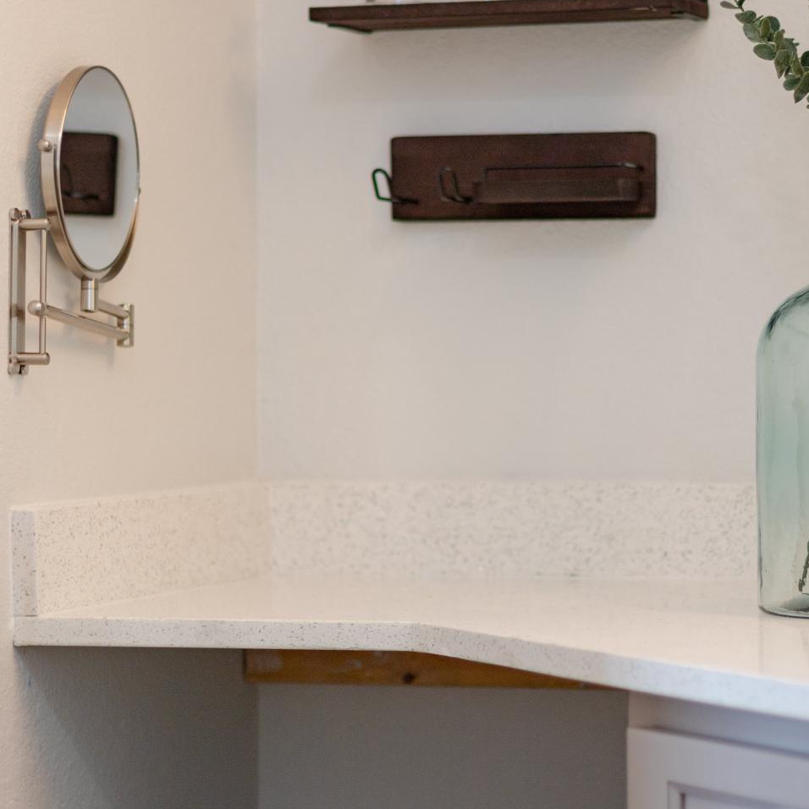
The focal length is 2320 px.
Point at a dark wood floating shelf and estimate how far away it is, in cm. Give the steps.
Pixel: (509, 11)
Endpoints: (309, 17), (707, 6)
Apparent size = √((707 − 309)² + (17 − 6)²) = 398 px
Actual size ≈ 37.4 cm
Depth = focal length × actual size / apparent size = 2320 × 37.4 / 398 = 218.0 cm
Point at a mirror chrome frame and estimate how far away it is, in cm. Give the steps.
Pixel: (65, 250)
Endpoints: (49, 363), (81, 65)
Apparent size = √((81 − 49)² + (363 − 65)²) = 300 px
Actual size ≈ 25.6 cm
Depth = focal length × actual size / apparent size = 2320 × 25.6 / 300 = 198.0 cm
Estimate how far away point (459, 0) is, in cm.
222.7
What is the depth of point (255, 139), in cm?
235.7
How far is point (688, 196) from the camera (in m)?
2.25
